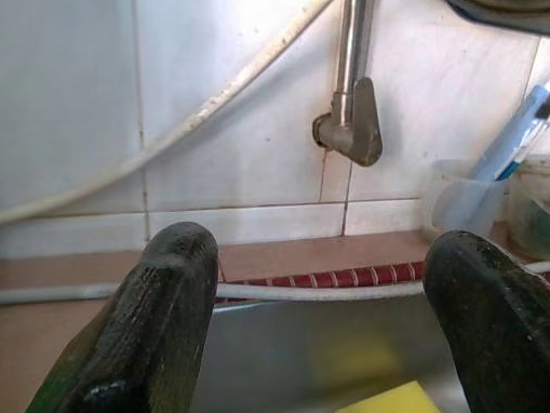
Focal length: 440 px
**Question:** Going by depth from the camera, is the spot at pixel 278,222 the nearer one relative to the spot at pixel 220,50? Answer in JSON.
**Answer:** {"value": false}

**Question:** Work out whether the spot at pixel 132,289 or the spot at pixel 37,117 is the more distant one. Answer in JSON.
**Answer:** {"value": "spot at pixel 37,117"}

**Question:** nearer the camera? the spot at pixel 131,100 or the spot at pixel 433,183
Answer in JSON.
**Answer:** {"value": "spot at pixel 131,100"}

